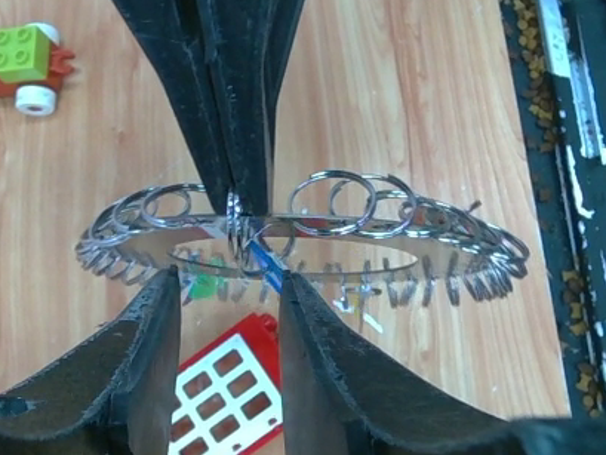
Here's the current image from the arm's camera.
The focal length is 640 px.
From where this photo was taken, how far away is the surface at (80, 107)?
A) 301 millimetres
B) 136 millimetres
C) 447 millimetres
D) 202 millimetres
C) 447 millimetres
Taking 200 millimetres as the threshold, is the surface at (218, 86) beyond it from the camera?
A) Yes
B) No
B) No
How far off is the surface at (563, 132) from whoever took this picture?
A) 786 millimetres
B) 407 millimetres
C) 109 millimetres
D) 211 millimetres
B) 407 millimetres
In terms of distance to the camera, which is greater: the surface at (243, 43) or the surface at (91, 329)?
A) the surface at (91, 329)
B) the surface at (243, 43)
A) the surface at (91, 329)
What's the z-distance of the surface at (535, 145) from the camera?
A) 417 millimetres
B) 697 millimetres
A) 417 millimetres
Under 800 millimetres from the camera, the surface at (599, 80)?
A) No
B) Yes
B) Yes
